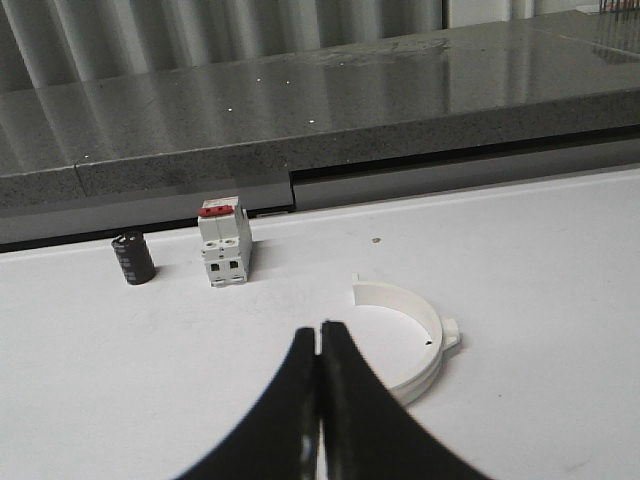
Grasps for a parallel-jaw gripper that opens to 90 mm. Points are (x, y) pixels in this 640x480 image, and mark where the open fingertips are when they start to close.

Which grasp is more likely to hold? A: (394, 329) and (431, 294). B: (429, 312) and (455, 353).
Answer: A

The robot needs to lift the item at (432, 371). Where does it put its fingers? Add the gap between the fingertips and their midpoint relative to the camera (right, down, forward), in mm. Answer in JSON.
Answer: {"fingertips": [[400, 325], [456, 313]], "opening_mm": 46, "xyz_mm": [88, 72, 388]}

